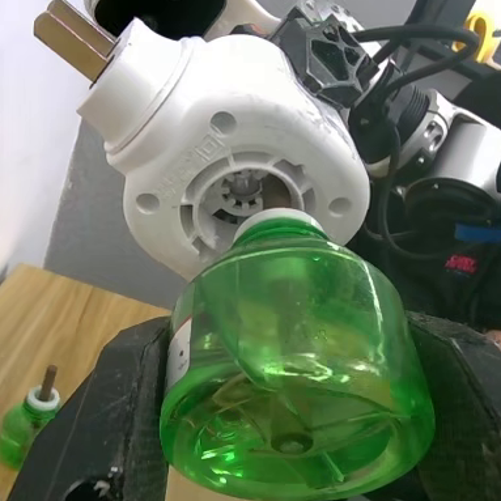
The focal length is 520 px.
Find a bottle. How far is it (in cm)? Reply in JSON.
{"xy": [297, 403], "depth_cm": 7.1}
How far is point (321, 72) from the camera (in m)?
0.138
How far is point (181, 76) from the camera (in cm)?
10.7
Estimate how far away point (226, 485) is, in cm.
8.5
